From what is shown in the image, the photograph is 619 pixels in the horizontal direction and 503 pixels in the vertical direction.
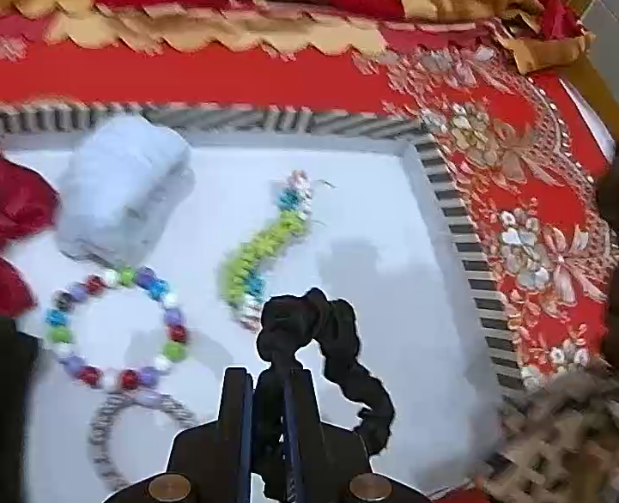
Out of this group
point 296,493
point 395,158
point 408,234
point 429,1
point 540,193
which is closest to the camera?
point 296,493

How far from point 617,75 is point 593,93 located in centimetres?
31.3

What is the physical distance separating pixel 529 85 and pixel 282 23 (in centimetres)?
25.8

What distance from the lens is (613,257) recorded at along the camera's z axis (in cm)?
39.9

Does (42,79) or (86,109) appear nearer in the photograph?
(86,109)

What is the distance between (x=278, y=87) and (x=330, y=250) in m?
0.138

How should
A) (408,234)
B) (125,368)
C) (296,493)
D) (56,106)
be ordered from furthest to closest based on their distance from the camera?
(408,234), (56,106), (125,368), (296,493)

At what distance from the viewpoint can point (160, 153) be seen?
26.5 cm

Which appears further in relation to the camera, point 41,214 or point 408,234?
point 408,234

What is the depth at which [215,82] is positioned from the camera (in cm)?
35.9

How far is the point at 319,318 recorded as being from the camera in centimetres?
13.8

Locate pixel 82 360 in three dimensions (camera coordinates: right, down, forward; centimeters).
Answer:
(-10.7, 5.2, 23.2)

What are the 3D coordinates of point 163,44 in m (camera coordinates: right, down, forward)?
(-0.107, -0.156, 0.364)

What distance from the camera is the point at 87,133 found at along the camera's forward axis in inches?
11.18

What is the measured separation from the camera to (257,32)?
396 millimetres

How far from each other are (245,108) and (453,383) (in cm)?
20.1

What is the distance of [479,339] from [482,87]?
264 mm

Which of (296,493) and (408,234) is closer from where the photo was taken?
(296,493)

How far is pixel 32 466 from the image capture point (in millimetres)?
204

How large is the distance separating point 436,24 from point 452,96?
0.332 feet

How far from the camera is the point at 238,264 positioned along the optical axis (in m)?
0.269

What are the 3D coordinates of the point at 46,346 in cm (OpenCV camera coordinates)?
(-12.8, 4.7, 23.4)

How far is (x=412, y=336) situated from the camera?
0.987ft
